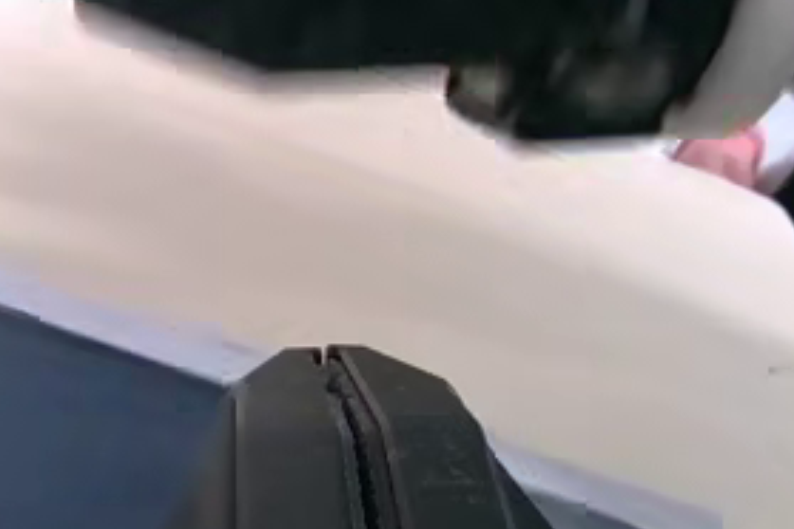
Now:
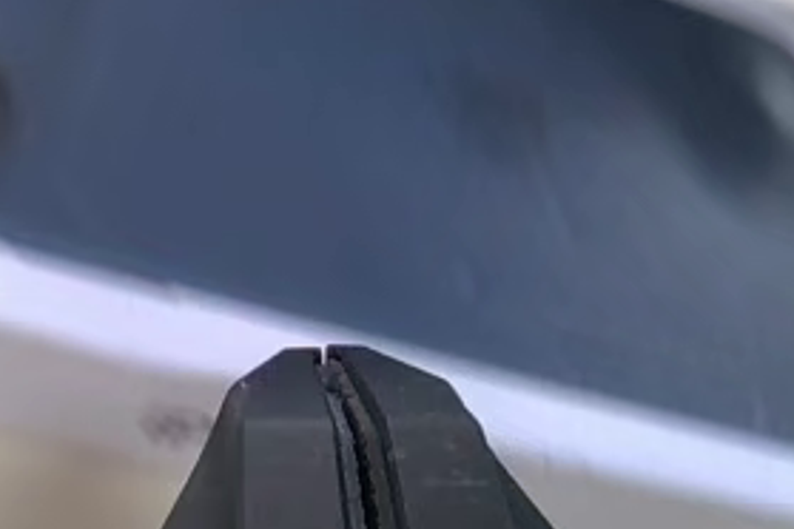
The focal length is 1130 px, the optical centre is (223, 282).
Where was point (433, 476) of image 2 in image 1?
on the gripper
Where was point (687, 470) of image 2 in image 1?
out of view
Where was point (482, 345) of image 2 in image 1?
out of view
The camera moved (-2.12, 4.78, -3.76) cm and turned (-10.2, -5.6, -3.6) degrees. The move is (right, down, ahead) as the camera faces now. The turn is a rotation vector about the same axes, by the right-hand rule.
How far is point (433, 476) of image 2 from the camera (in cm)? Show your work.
Match in image 1: it moves with the camera, so can't triangulate
Depth: about 7.1 cm
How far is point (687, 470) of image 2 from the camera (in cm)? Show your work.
Match in image 1: out of view, so can't triangulate
Depth: about 12.2 cm
